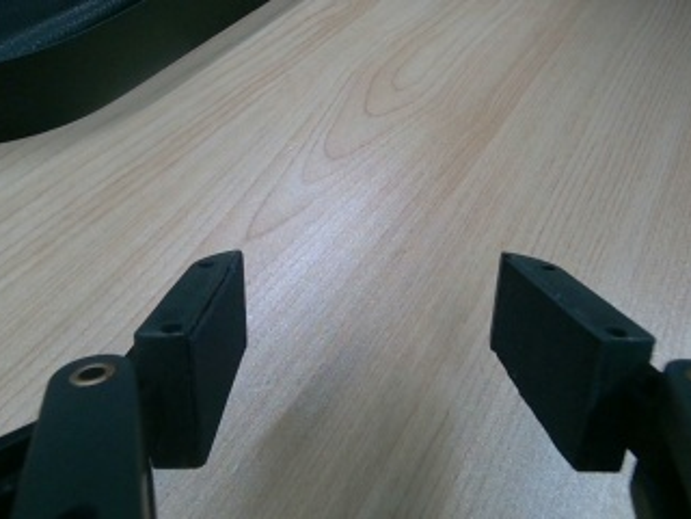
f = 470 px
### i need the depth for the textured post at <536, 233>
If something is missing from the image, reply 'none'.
none

### Find a black tray. Give the pixel, then the depth in cm. If something is missing from the image, reply 'none'.
<31, 87>, 16.7 cm

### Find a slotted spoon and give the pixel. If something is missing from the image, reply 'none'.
none

